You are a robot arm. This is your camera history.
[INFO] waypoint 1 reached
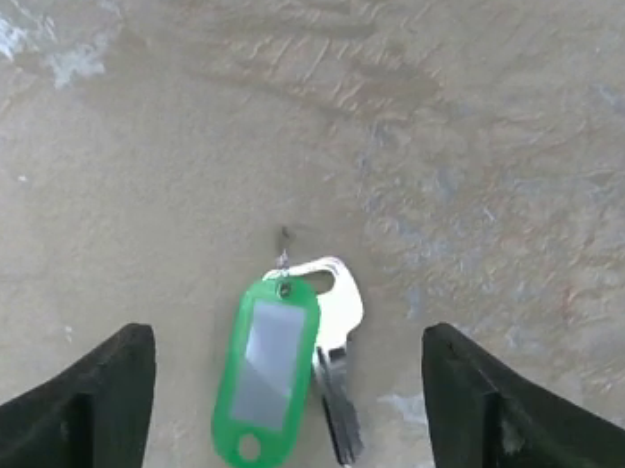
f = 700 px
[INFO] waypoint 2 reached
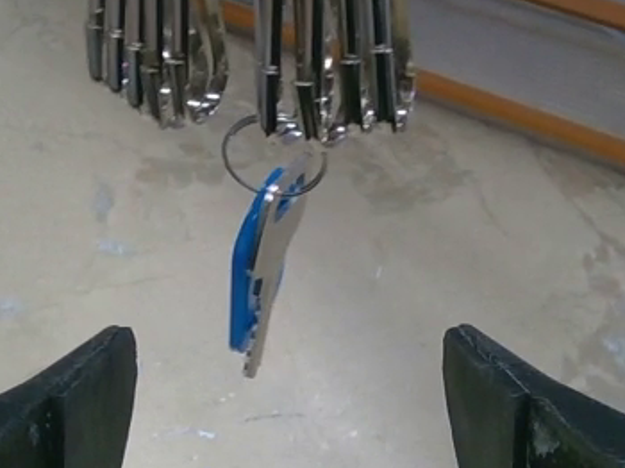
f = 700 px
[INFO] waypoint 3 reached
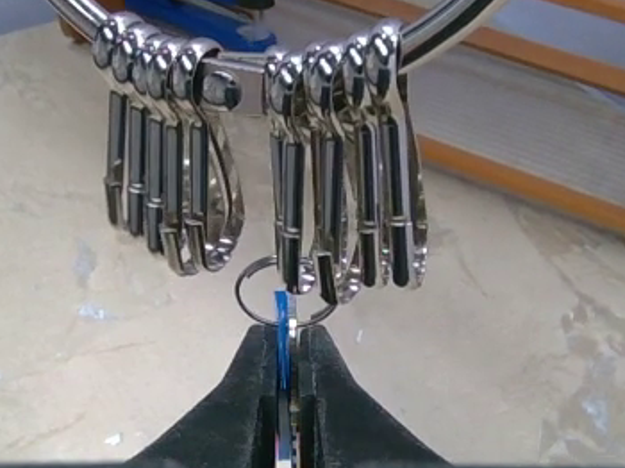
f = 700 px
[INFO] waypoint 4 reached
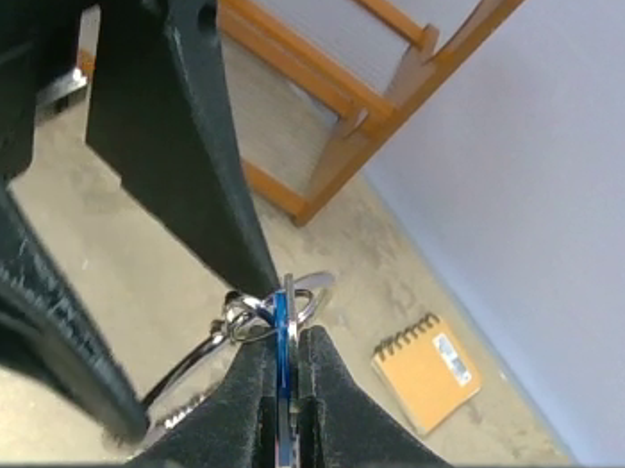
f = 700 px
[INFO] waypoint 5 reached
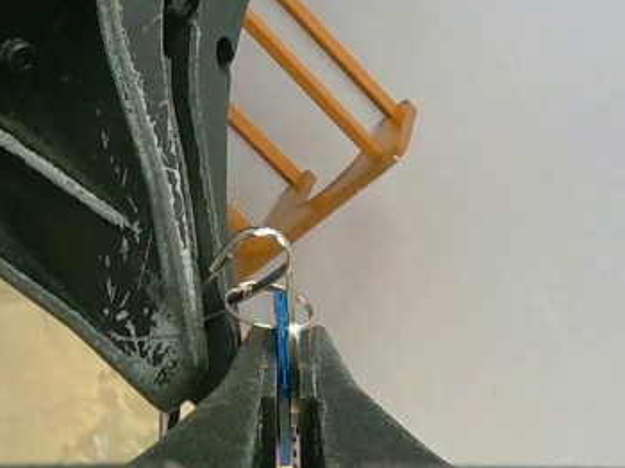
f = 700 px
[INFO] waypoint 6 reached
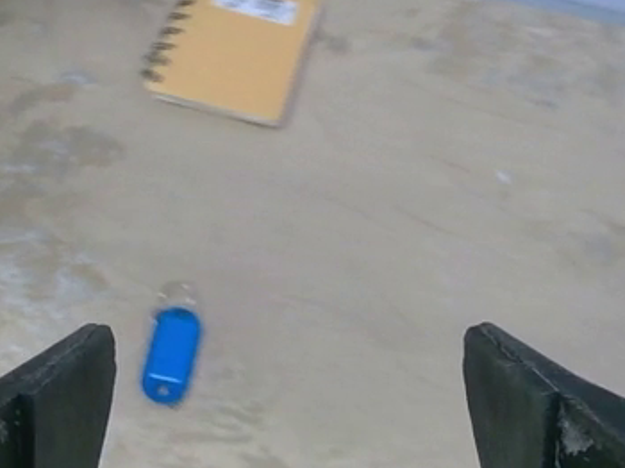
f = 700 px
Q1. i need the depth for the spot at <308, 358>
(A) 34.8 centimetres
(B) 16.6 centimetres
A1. (A) 34.8 centimetres

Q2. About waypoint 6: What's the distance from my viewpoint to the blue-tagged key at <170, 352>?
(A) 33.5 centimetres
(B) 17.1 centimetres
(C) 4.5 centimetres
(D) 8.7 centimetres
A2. (A) 33.5 centimetres

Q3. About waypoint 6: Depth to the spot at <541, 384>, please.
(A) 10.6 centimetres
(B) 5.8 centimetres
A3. (A) 10.6 centimetres

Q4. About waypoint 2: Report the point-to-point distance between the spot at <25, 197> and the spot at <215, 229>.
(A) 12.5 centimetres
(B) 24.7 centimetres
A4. (A) 12.5 centimetres

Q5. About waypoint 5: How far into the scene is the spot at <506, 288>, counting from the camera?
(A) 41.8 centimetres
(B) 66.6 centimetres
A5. (B) 66.6 centimetres

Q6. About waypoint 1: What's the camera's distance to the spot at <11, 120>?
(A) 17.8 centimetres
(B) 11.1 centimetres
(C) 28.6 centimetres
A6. (A) 17.8 centimetres

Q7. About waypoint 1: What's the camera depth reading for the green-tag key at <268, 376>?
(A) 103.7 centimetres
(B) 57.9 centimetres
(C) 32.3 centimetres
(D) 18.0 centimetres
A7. (D) 18.0 centimetres

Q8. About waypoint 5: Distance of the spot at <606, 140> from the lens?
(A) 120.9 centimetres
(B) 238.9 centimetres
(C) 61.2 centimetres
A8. (C) 61.2 centimetres

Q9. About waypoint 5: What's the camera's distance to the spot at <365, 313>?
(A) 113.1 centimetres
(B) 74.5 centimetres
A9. (B) 74.5 centimetres

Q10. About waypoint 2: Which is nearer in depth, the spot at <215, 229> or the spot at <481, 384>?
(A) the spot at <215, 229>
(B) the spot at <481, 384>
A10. (B) the spot at <481, 384>

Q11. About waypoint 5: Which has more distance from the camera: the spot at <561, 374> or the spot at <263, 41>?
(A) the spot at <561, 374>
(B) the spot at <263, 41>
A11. (A) the spot at <561, 374>

